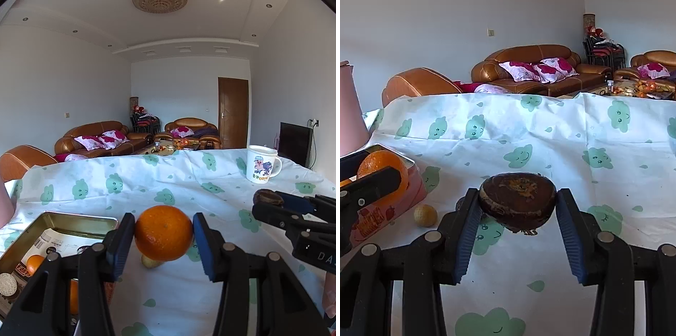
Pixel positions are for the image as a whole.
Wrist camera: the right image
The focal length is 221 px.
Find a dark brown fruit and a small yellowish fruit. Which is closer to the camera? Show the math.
Dark brown fruit: pixel (517, 200), depth: about 10.6 cm
Small yellowish fruit: pixel (424, 214), depth: about 21.3 cm
Comparison: 10.6 < 21.3
Closer to the camera: dark brown fruit
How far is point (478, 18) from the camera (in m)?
2.65
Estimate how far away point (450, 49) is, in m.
2.53
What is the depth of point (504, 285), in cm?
15.4
